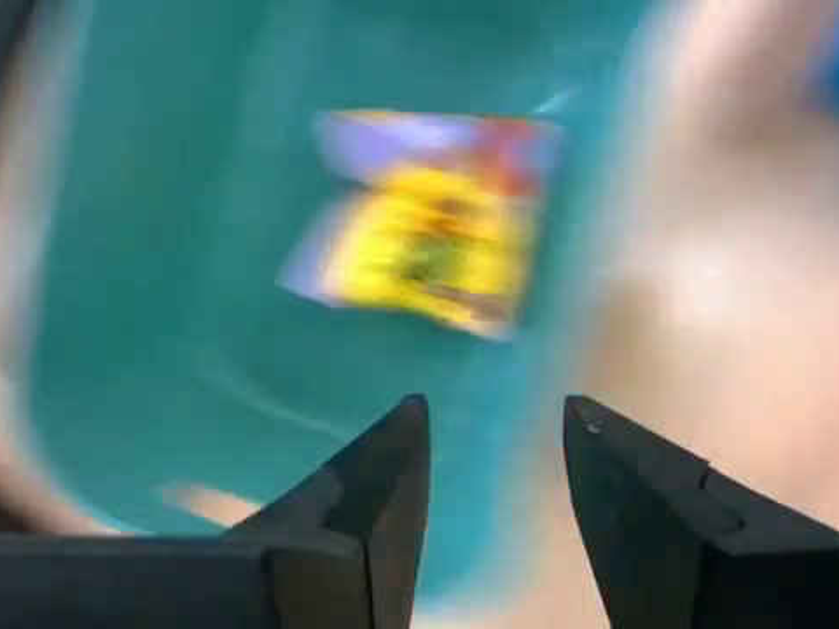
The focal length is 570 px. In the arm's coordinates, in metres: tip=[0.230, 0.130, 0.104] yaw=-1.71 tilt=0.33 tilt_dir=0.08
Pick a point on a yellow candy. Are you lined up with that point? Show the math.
Yellow candy: at (427, 222)
Where the gripper would land: (496, 364)
Gap right in the picture ~ -0.023 m
Gap up in the picture ~ 0.049 m
Picture right, in the arm's axes = (cos(yaw), sin(yaw)) = (cos(-1.71), sin(-1.71)) = (-0.139, -0.990)
Picture up, in the arm's axes = (-sin(yaw), cos(yaw)) = (0.990, -0.139)
Move = gap right * picture right + gap up * picture up = -0.023 * (-0.139, -0.990) + 0.049 * (0.990, -0.139) = (0.052, 0.016) m
Target = tip + move = (0.230, 0.130) + (0.052, 0.016) = (0.282, 0.146) m
Length of the move = sqrt(0.052**2 + 0.016**2) = 0.054 m
Lined up (within 0.02 m)? 0.054 >= 0.02, so no
